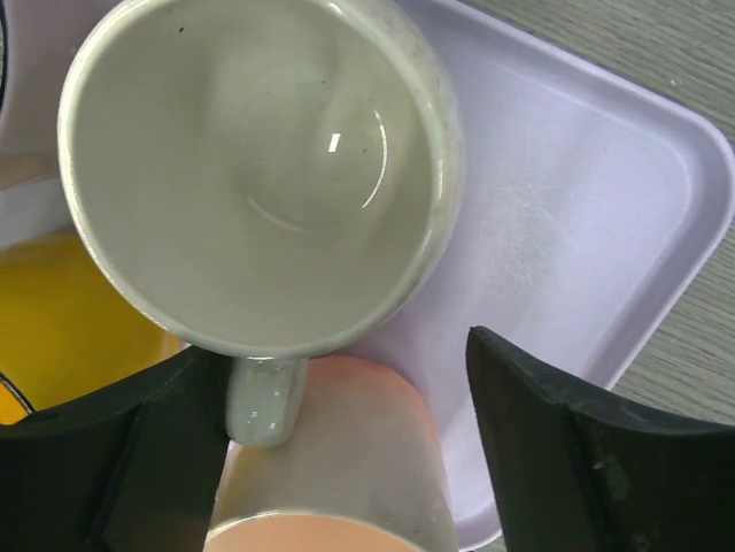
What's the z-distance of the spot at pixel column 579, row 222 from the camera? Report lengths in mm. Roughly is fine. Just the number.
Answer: 172
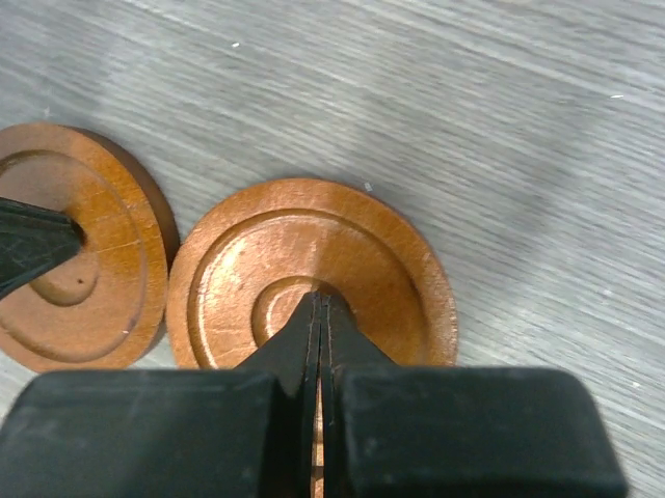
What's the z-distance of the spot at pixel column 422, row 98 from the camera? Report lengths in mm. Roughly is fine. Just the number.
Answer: 133
